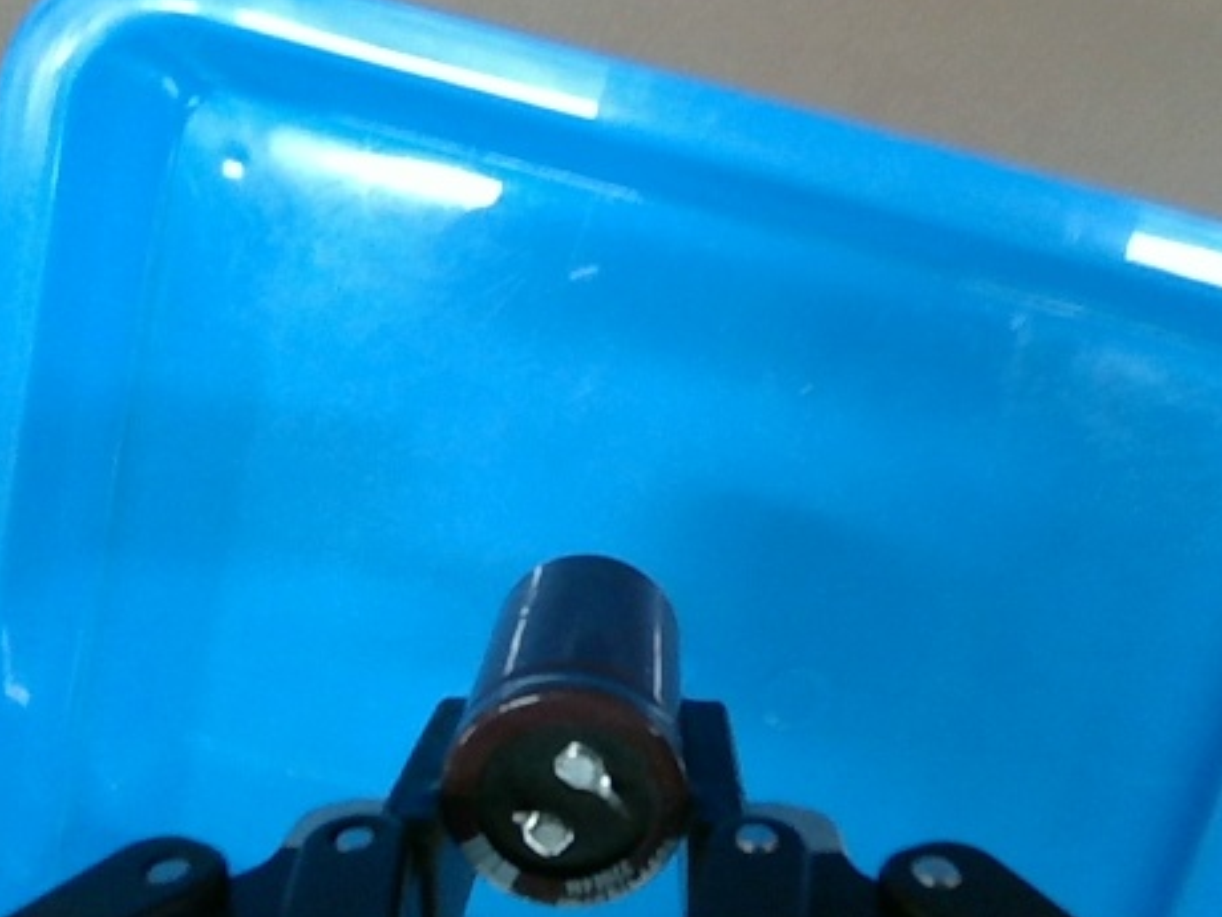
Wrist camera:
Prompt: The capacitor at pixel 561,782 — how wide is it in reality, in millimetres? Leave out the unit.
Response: 26

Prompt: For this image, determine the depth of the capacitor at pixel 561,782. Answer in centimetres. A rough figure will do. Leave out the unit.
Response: 12

